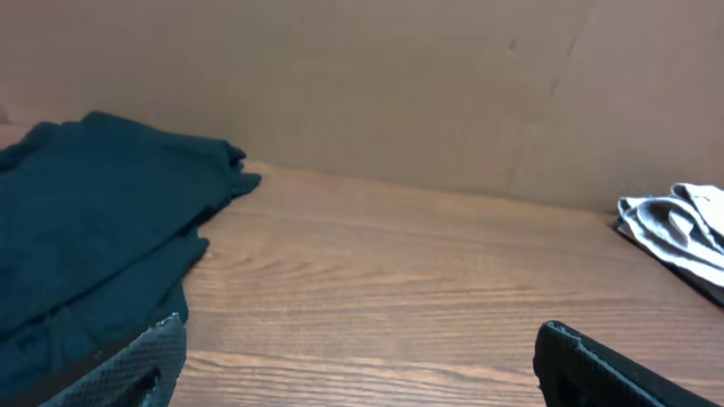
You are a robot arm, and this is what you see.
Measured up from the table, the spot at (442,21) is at 10 inches.
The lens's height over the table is 10 inches.
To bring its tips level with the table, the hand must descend 7 inches.
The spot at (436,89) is 7 inches above the table.
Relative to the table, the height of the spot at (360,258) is 0 inches.
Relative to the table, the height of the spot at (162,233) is 1 inch.
